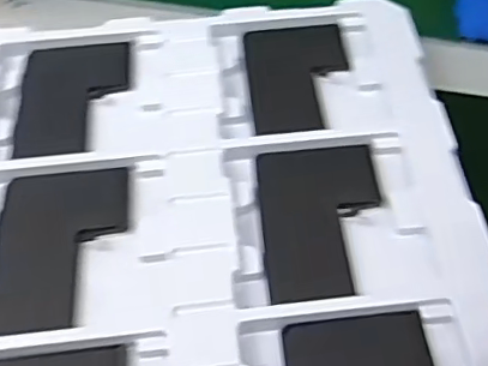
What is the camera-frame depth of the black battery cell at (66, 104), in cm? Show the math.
Edges: (19, 86), (130, 86)
Actual size parallel to the image plane ≈ 6.6 cm
Size in the image = 130 - 19 = 111 px
Focal length ≈ 670 px
Depth = focal length * actual size / size in the image = 670 * 6.6 / 111 = 39.8 cm
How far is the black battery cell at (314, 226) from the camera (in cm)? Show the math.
Edges: (315, 148), (315, 300)
Actual size parallel to the image plane ≈ 7.8 cm
Size in the image = 300 - 148 = 152 px
Depth = focal length * actual size / size in the image = 670 * 7.8 / 152 = 34.4 cm
